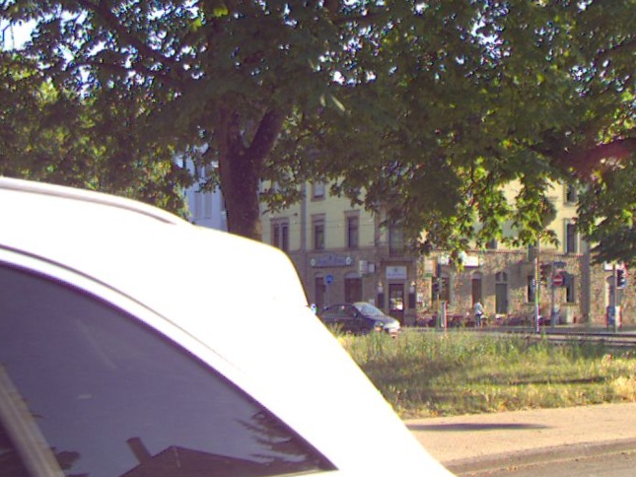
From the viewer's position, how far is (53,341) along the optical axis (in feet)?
7.27

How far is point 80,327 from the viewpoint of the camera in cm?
176

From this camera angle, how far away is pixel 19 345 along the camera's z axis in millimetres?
2426

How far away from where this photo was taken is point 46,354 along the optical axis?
215 centimetres

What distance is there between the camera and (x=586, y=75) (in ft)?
61.5

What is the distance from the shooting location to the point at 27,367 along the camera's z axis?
101 inches
